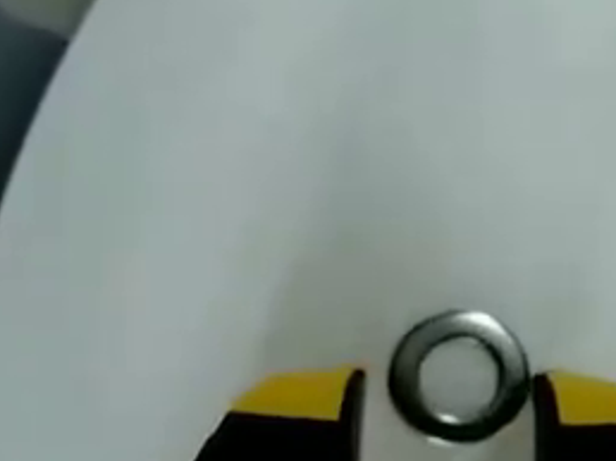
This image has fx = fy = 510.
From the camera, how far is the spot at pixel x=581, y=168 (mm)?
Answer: 124
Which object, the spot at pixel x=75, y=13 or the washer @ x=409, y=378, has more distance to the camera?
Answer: spot at pixel x=75, y=13
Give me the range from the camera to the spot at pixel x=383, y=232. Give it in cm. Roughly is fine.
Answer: 14
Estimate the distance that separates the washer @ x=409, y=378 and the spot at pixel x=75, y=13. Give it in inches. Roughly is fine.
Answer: 9
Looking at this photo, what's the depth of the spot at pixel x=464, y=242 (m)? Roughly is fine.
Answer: 0.13
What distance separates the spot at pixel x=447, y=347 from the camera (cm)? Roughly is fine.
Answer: 13
